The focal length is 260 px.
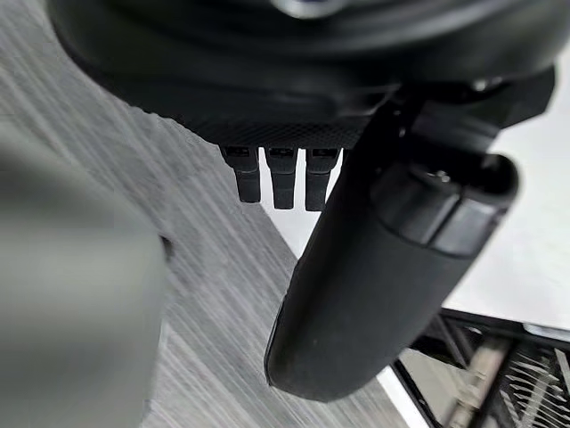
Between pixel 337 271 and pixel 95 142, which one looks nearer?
pixel 337 271

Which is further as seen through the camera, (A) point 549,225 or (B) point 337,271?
(A) point 549,225

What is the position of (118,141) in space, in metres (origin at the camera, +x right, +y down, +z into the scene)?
(-0.363, -0.175, 0.536)

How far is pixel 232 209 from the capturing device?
639 millimetres

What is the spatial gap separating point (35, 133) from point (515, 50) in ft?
2.251

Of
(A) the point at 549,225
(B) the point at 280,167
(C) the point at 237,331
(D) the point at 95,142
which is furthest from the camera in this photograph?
(C) the point at 237,331

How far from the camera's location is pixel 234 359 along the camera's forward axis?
61.8cm

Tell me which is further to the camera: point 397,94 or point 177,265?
point 177,265

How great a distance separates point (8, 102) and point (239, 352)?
66.1 cm

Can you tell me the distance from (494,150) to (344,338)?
270mm

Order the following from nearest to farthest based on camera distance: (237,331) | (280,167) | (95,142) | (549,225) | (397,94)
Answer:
(397,94) < (280,167) < (549,225) < (95,142) < (237,331)

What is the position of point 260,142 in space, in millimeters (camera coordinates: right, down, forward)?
(-13, -29, 88)

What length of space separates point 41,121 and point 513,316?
2.688 feet

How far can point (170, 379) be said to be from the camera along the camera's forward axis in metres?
0.557

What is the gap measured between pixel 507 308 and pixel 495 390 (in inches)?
3.95

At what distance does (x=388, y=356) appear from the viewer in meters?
0.053

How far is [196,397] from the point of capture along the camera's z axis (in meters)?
0.575

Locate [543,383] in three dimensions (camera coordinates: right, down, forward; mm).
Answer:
(341, 216, 363)

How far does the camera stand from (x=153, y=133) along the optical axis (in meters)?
0.566

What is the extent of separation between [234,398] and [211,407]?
0.171 feet

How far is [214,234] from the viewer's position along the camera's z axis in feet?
2.016

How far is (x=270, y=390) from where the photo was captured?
0.658 m

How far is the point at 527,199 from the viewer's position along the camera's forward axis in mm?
247
